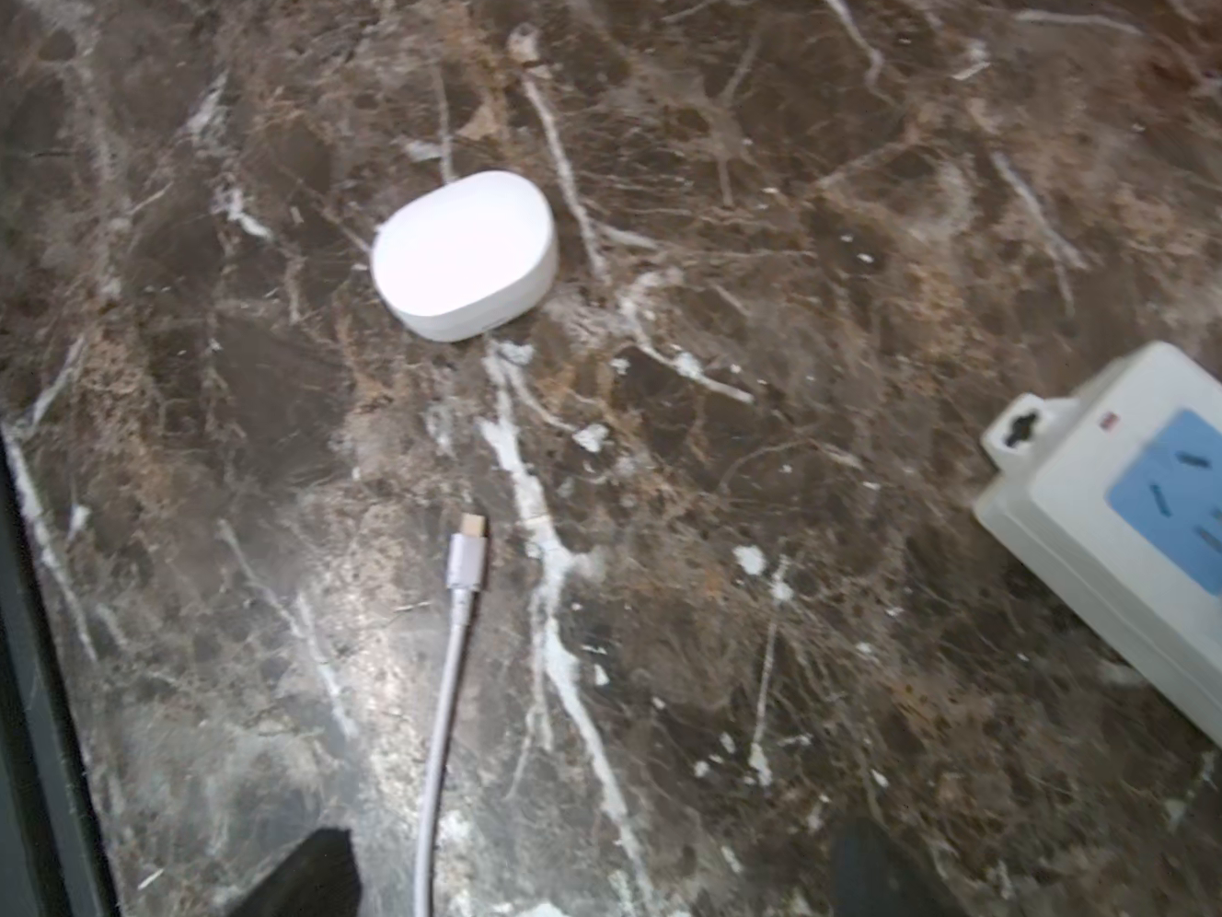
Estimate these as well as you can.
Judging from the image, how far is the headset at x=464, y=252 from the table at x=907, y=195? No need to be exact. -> 15 cm
